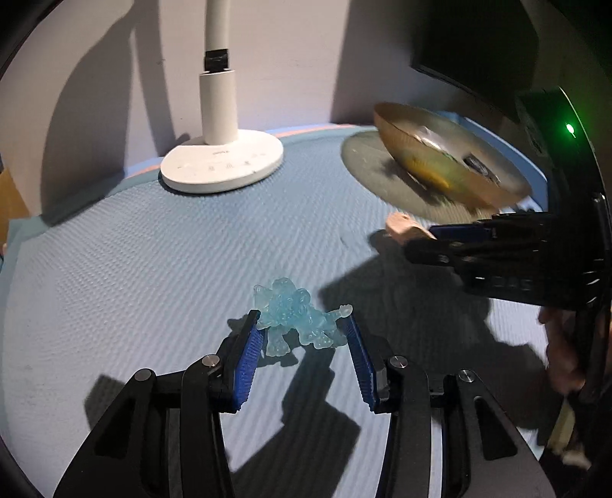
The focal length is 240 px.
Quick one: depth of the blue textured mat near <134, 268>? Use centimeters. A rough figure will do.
Roughly 16 cm.
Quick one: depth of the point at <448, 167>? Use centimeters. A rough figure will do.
Roughly 20 cm.
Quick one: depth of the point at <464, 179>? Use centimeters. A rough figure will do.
Roughly 19 cm.
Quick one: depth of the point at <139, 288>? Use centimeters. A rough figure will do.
Roughly 15 cm.
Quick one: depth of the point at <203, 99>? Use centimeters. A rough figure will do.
Roughly 22 cm.
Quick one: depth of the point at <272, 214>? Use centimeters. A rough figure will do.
Roughly 21 cm.
